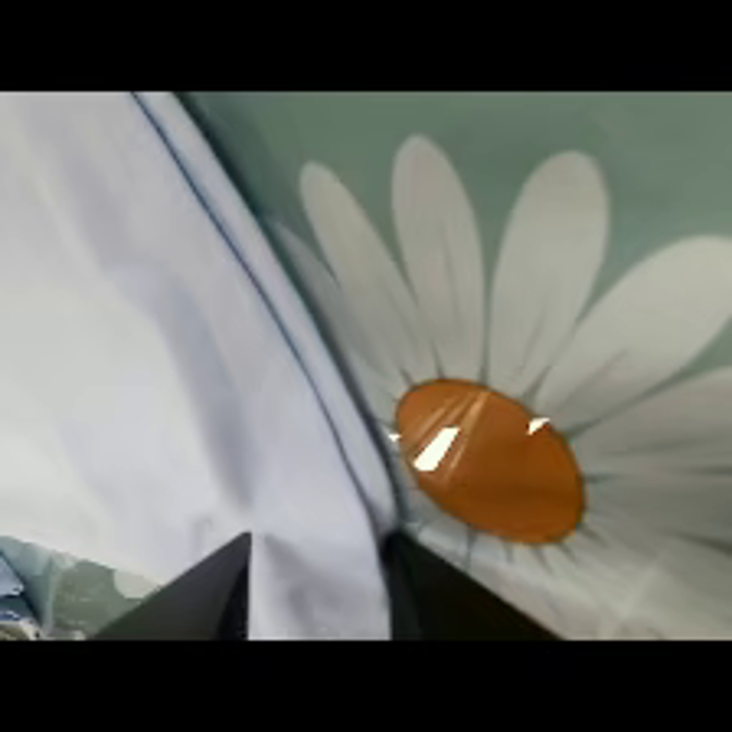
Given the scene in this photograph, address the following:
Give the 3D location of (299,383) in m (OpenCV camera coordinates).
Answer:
(-0.004, -0.005, 0.171)

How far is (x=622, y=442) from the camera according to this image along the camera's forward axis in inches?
4.93

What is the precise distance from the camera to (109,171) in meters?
0.165

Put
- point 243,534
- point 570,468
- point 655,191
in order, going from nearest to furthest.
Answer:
point 655,191 < point 570,468 < point 243,534

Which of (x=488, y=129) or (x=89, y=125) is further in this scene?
(x=89, y=125)

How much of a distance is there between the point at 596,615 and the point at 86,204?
14.5 cm

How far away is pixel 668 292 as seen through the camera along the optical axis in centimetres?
10.5

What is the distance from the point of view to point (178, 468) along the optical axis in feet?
0.727

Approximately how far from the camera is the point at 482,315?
126mm

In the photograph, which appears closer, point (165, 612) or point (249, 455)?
point (165, 612)

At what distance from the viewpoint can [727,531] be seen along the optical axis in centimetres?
12.4

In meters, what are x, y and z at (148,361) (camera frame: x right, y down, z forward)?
(-0.045, -0.012, 0.198)

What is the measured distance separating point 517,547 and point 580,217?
0.077 m

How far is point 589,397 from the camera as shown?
0.406 feet

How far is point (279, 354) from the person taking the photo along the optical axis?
16.9cm

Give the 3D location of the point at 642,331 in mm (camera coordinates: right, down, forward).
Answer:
(48, -11, 111)

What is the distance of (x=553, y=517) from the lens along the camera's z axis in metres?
0.145

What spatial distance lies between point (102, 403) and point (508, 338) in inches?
5.69

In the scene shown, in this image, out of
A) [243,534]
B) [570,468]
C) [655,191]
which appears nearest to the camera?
[655,191]

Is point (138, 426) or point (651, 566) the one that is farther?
point (138, 426)

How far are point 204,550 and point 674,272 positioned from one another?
17.4cm

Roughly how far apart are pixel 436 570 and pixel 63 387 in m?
0.138
